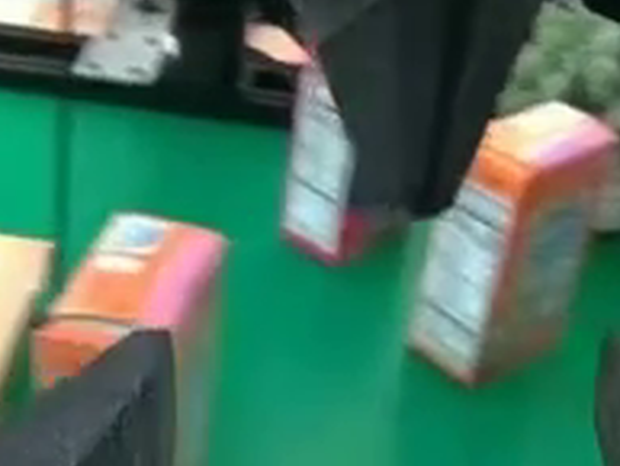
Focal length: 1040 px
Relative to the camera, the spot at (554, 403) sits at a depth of 511 mm.
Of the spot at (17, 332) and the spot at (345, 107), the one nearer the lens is the spot at (345, 107).
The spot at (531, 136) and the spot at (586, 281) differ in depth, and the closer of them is the spot at (531, 136).
